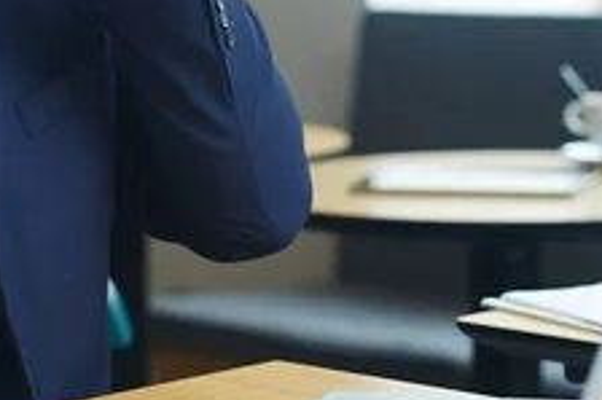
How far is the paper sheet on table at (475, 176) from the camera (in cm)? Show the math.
Endpoints: (364, 176), (590, 182)
Physical size ≈ 29.7 cm
Size in the image = √((590 - 364)² + (182 - 176)²) = 226 px
Focal length ≈ 2160 px
Distance = focal length × physical size / size in the image = 2160 × 29.7 / 226 = 283.9 cm
